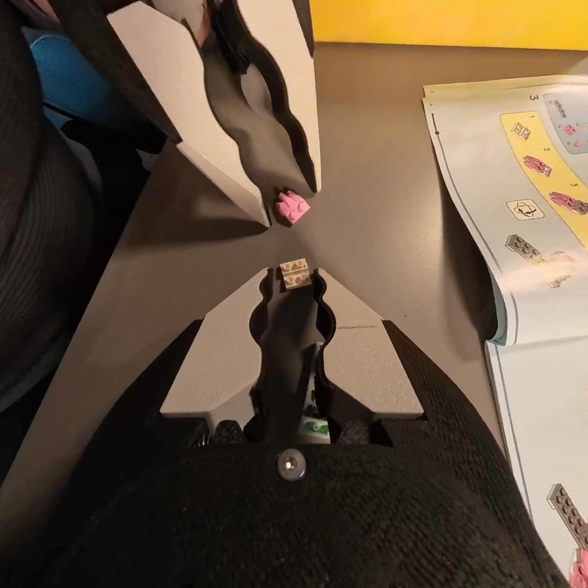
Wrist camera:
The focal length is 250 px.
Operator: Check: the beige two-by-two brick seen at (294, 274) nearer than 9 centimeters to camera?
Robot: no
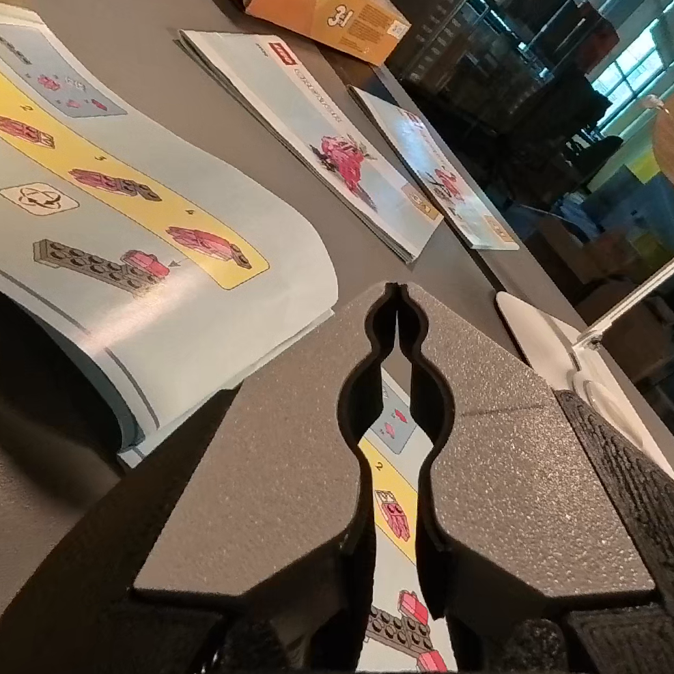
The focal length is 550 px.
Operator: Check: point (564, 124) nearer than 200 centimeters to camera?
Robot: no
